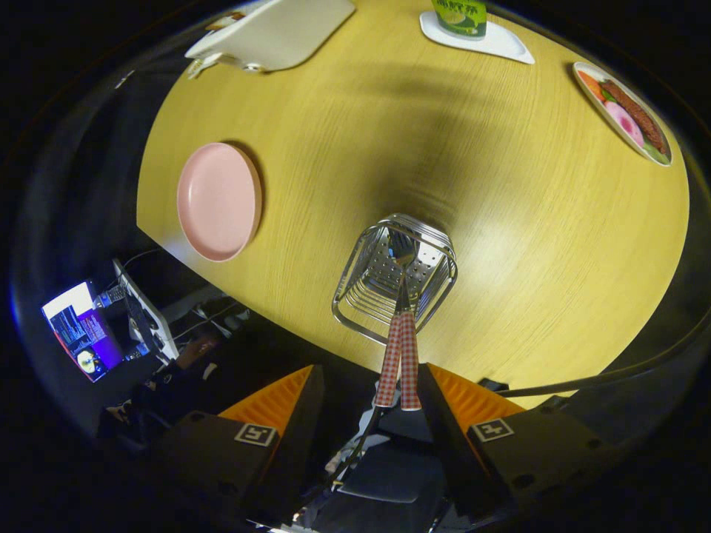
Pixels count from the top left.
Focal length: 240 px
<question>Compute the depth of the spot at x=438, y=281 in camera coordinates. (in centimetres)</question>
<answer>~24.6 cm</answer>
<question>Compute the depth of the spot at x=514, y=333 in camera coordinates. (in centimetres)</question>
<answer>~24.5 cm</answer>
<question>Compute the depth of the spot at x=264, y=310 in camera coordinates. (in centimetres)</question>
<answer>~38.9 cm</answer>
